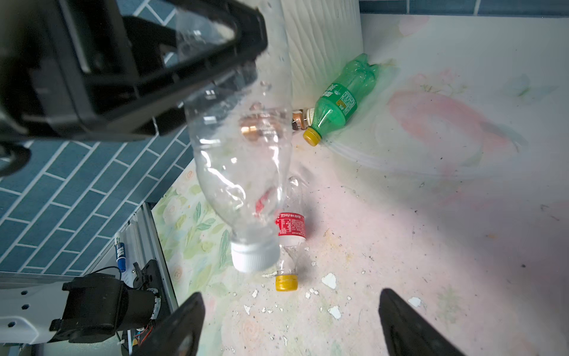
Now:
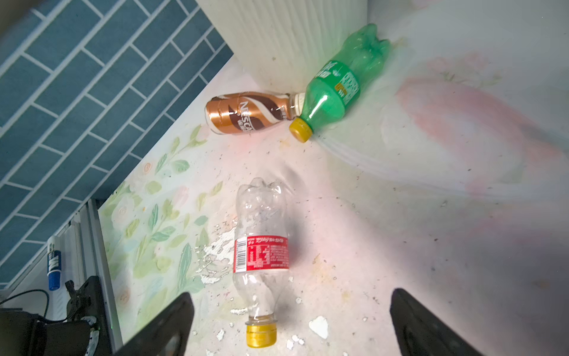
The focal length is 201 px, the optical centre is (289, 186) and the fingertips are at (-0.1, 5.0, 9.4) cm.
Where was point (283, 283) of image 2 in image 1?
[301, 251]
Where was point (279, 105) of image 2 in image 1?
[294, 118]
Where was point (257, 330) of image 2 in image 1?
[283, 278]
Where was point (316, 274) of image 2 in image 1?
[326, 244]
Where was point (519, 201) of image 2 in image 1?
[478, 179]
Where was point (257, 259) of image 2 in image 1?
[282, 228]
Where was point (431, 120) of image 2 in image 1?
[413, 123]
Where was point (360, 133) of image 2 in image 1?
[358, 136]
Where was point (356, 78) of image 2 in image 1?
[352, 95]
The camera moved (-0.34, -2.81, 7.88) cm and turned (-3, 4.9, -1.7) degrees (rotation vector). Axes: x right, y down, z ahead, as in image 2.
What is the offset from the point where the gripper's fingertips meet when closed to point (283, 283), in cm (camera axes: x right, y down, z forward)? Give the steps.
Same point in image 1: (301, 251)
Lens distortion: small
Without the rotation = (301, 251) rotated by (3, -4.9, 1.7) degrees = (282, 240)
Parallax in y = 240 - 283 = -43 px
Pixels from centre = 240 - 186 = 54 px
Depth = (focal length * move down - pixels from centre * move ahead) / parallax = (201 * (-2.81) - 54 * 7.88) / (-43) = (-564.81 - 425.52) / (-43) = -990.33 / (-43) = 23.0 cm
Right of the camera ≈ -0.7 cm
Down from the camera ≈ 10.5 cm
Offset = (right, down, depth) - fingertips = (-0.7, 10.5, 23.0) - (-0.1, 5.0, 9.4) = (-0.6, 5.5, 13.6) cm
If I closed now, would that point be between the fingertips? no
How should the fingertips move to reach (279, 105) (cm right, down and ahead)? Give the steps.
Same point in image 1: (294, 118)
Lens distortion: small
Without the rotation = (294, 118) rotated by (3, -4.9, 1.7) degrees = (279, 106)
Parallax in y = 106 - 105 = 1 px, too small to triangulate
Estimated depth ≈ 30.1 cm
Right of the camera ≈ -1.5 cm
Down from the camera ≈ -11.4 cm
Offset = (right, down, depth) - fingertips = (-1.5, -11.4, 30.1) - (-0.1, 5.0, 9.4) = (-1.4, -16.4, 20.7) cm
If I closed now, would that point be between the fingertips? no
